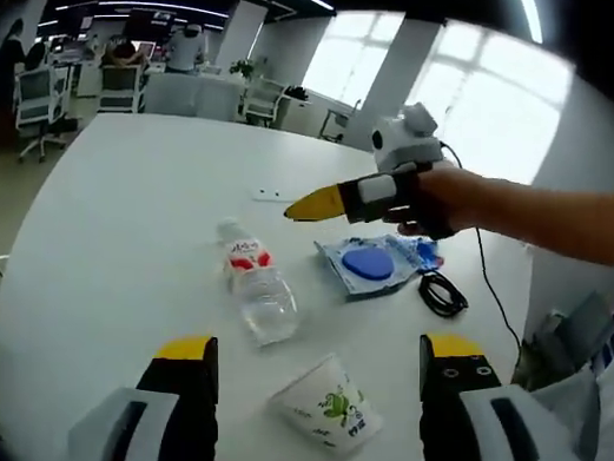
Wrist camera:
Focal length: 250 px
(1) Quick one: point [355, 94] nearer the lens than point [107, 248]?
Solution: No.
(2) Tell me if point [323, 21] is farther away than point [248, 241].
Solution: Yes.
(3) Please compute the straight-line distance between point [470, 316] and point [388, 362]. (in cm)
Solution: 27.2
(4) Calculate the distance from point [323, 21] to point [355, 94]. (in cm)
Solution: 207.9
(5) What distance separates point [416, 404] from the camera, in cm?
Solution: 22.1
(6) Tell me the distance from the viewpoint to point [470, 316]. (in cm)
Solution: 40.6
